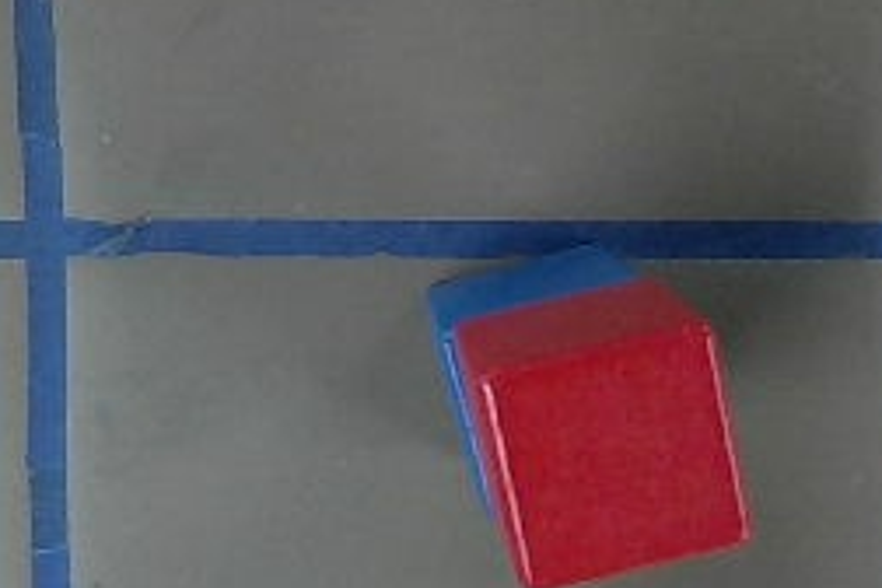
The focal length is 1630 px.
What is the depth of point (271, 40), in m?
0.409
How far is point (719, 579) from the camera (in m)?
0.442
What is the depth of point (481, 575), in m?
0.440
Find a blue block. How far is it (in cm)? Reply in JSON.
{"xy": [572, 271], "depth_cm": 39.6}
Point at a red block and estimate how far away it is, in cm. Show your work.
Pixel: (603, 418)
Edges: (573, 294), (638, 566)
Size in pixels = √((638 − 573)² + (566 − 294)²) = 280 px
Actual size ≈ 6.1 cm
Distance from the camera = focal length × actual size / size in pixels = 1630 × 6.1 / 280 = 35.5 cm
